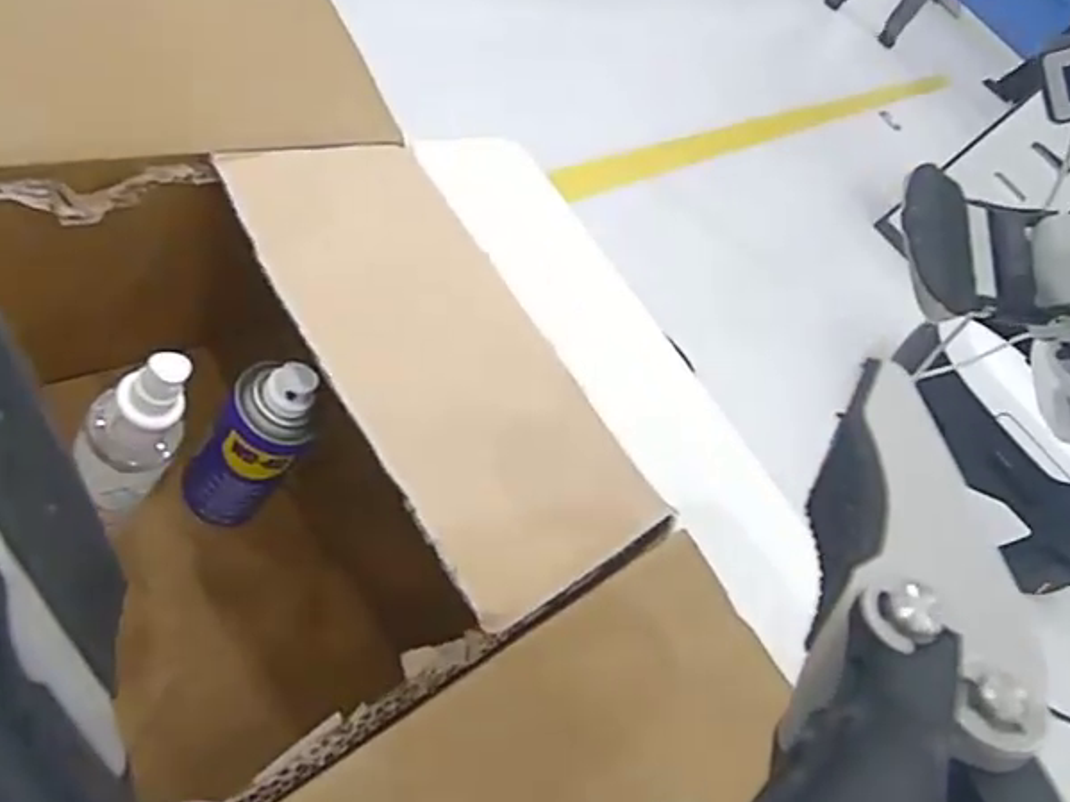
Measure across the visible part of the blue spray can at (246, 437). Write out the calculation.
Actual size ≈ 4.0 cm
Edges: (216, 421), (293, 464)
Size in pixels = √((293 - 216)² + (464 - 421)²) = 88 px
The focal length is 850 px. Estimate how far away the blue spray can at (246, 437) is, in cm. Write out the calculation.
Depth = focal length × actual size / size in pixels = 850 × 4.0 / 88 = 38.6 cm
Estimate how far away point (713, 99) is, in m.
2.915
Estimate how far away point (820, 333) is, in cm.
228.5
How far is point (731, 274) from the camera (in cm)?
224.2
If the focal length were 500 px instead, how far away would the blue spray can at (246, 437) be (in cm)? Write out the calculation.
Depth = focal length × actual size / size in pixels = 500 × 4.0 / 88 = 22.7 cm
